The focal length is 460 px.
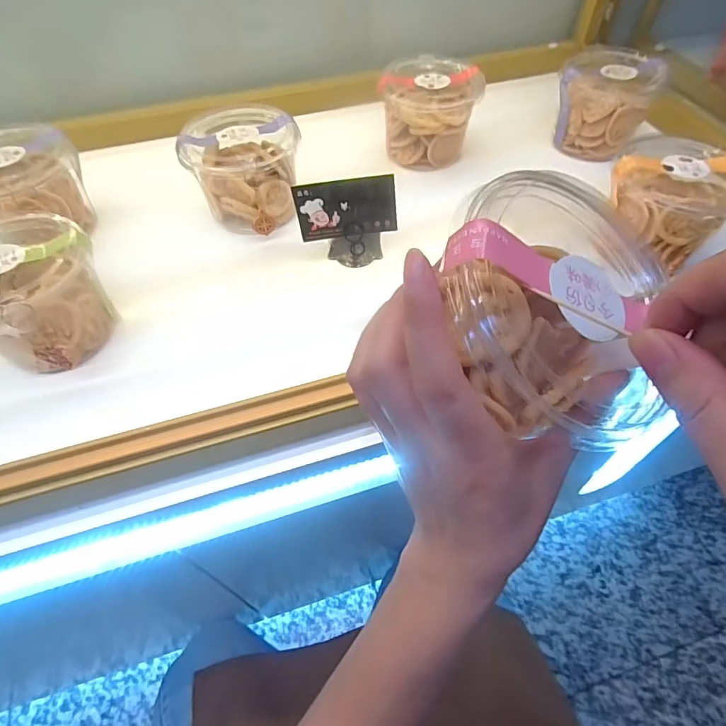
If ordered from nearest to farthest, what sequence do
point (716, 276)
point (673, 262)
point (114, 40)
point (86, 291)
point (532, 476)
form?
point (716, 276), point (532, 476), point (86, 291), point (673, 262), point (114, 40)

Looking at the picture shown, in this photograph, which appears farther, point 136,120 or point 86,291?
point 136,120

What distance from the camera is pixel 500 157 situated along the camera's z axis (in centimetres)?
60.5

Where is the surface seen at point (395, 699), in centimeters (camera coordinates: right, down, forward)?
(1.6, 16.3, 22.2)

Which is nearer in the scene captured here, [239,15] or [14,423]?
[14,423]

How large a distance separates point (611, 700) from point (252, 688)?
0.598 m

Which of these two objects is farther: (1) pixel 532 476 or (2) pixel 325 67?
(2) pixel 325 67

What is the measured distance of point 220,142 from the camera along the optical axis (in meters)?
0.451

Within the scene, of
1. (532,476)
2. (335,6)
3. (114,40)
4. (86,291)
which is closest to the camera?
(532,476)

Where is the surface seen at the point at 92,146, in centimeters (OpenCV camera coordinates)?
(-33.2, -26.6, 56.2)

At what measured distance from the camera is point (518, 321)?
0.185m

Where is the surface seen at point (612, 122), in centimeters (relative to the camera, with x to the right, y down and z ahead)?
(28.7, -27.7, 52.9)

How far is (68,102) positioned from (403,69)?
2.028 ft

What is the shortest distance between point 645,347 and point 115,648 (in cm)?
96.2

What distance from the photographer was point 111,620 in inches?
31.43

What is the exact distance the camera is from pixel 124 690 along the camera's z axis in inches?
29.88

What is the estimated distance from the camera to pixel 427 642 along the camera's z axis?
0.222 meters

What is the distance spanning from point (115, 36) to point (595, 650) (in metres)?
1.323

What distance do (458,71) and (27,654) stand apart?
110.2cm

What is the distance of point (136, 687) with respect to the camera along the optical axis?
2.498ft

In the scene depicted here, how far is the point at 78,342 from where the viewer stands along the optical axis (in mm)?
376

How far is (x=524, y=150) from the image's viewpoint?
59.5cm
